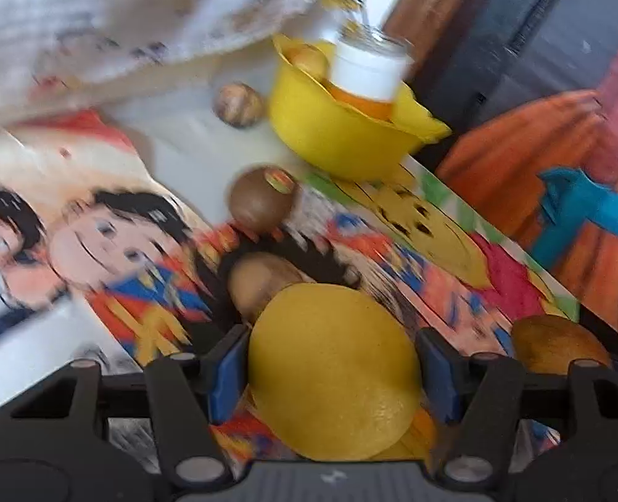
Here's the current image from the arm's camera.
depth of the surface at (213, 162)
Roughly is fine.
42 cm or so.
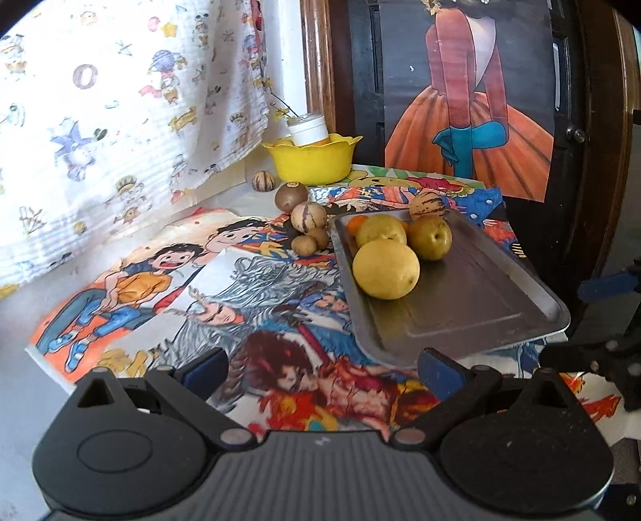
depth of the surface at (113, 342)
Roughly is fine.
21 cm or so.
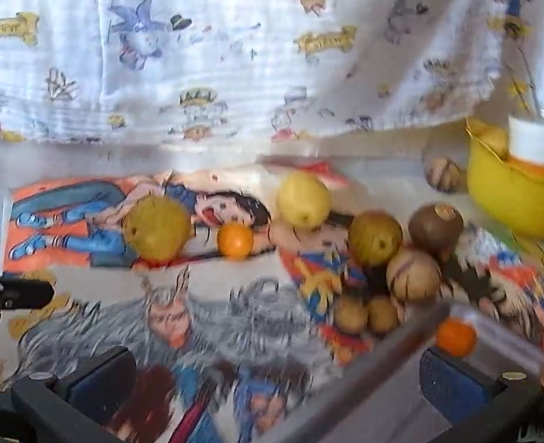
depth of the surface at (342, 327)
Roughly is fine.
33 cm or so.
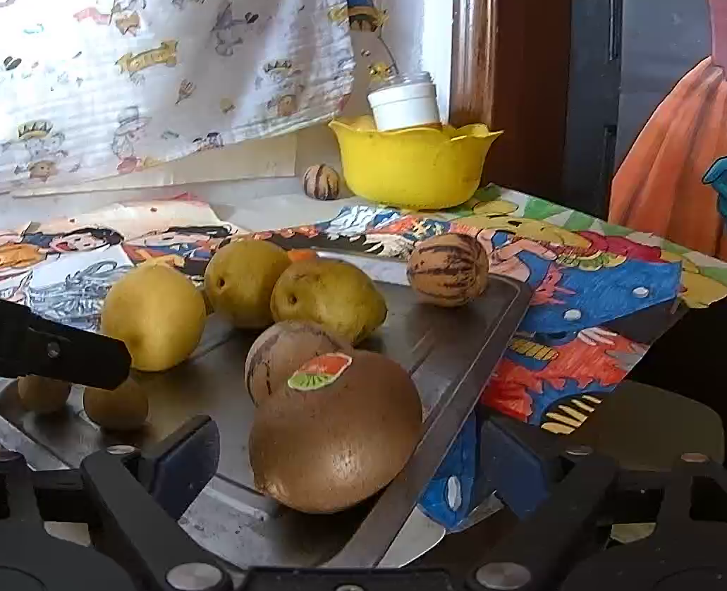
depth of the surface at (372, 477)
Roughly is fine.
16 cm or so.
